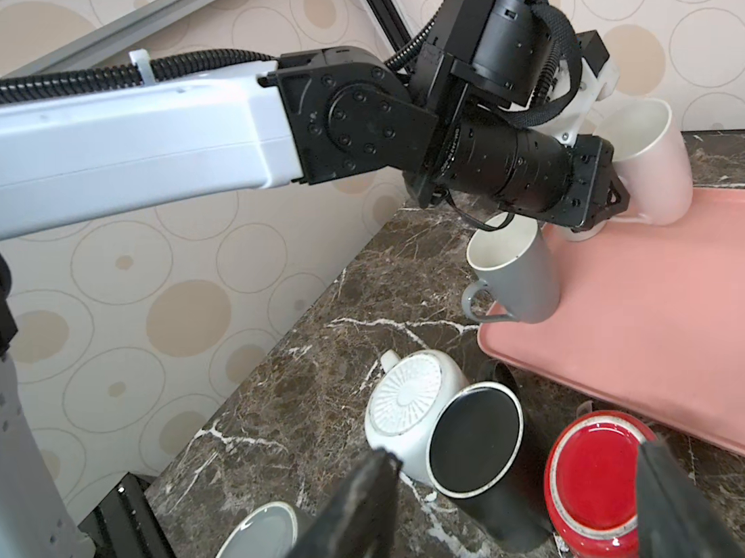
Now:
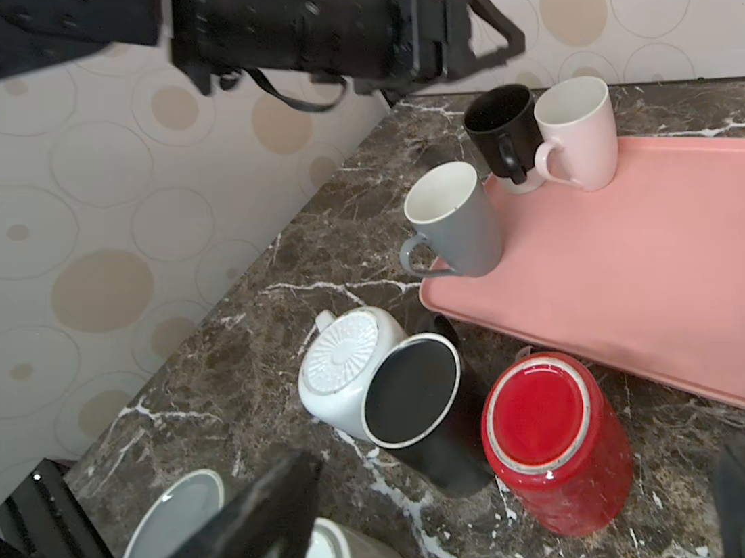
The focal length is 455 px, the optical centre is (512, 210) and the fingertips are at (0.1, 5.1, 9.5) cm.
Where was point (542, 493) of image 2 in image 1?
out of view
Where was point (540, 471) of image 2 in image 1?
[605, 536]
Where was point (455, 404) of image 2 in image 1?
[517, 458]
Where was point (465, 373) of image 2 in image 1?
[526, 425]
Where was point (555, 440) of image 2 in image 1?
[620, 505]
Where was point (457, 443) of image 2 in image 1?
[516, 495]
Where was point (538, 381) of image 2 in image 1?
[602, 441]
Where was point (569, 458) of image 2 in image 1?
[634, 525]
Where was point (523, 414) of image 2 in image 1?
[586, 475]
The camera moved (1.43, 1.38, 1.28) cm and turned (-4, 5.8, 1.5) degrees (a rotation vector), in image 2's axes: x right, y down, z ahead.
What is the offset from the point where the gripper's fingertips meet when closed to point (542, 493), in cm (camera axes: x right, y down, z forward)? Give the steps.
Same point in image 1: out of view, so can't triangulate
Depth ≈ 26.3 cm
Right of the camera ≈ 1.7 cm
Down from the camera ≈ 15.3 cm
Offset = (right, down, depth) - fingertips = (1.7, 15.3, 26.3) - (0.1, 5.1, 9.5) = (1.6, 10.2, 16.8) cm
Between the fingers? no
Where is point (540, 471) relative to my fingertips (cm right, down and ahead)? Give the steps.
Same point in image 1: (605, 536)
Lens distortion: small
With the camera's turn undone = (605, 536) rotated by (4, -5.8, -1.5) degrees = (562, 484)
Disparity in x = 562 - 540 = 22 px
Pixels from centre = 562 - 512 = 50 px
Depth = (focal length * move right - pixels from centre * move ahead) / disparity = (455 * 1.43 - 50 * 1.28) / 22 = (650.65 - 64) / 22 = 586.65 / 22 = 26.7 cm
Right of the camera ≈ 1.7 cm
Down from the camera ≈ 14.3 cm
Offset = (right, down, depth) - fingertips = (1.7, 14.3, 26.7) - (0.1, 5.1, 9.5) = (1.6, 9.2, 17.2) cm
Between the fingers? no
